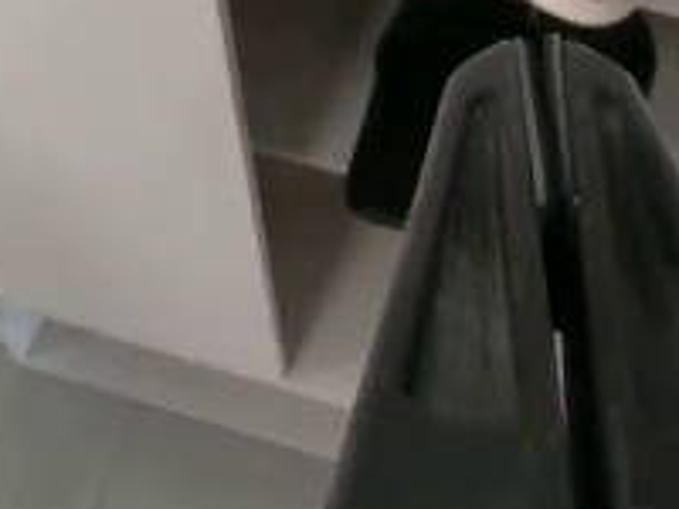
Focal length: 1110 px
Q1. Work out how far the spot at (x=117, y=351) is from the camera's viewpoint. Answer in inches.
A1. Maybe 41.3 inches.

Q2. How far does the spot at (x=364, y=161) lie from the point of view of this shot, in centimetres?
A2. Estimated at 71.9 centimetres.

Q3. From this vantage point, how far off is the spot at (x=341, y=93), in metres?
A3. Approximately 0.755 metres.

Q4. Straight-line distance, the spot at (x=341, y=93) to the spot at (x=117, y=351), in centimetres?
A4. Approximately 40.4 centimetres.

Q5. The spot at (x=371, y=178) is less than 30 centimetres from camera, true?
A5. No

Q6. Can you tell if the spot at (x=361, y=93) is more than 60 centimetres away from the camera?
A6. Yes

